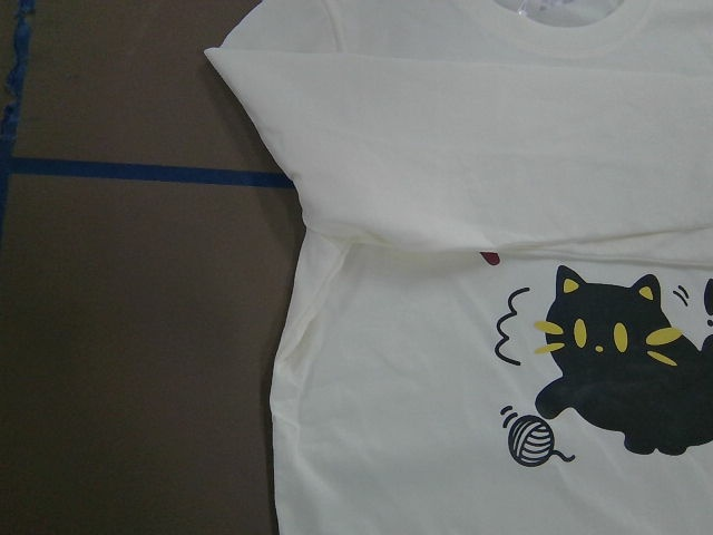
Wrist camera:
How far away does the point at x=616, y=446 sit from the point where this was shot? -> approximately 0.335 m
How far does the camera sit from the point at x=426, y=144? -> approximately 0.352 m
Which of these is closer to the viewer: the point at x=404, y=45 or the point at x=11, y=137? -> the point at x=11, y=137
